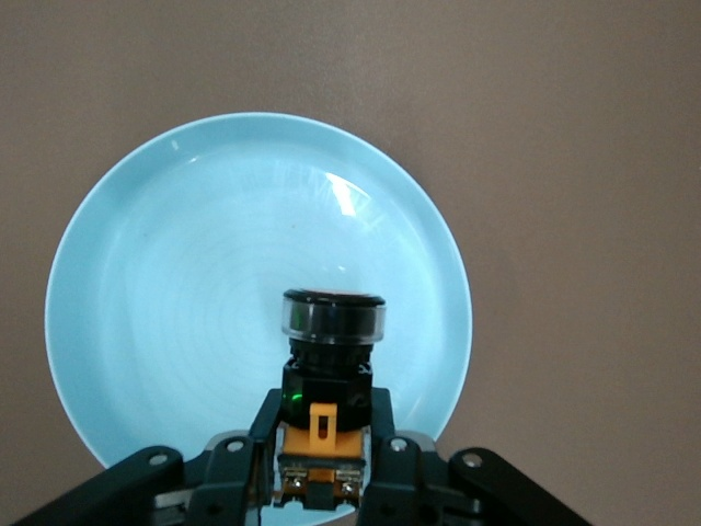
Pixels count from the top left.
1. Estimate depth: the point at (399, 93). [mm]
Close to 200 millimeters.
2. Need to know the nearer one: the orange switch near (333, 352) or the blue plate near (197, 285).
The orange switch is the nearer one.
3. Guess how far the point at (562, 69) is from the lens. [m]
It's roughly 0.203 meters from the lens.
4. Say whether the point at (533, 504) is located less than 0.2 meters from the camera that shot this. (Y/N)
Y.
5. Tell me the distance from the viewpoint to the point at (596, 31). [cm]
The camera is 20.2 centimeters from the point at (596, 31).
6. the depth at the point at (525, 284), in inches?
That's 8.2 inches.
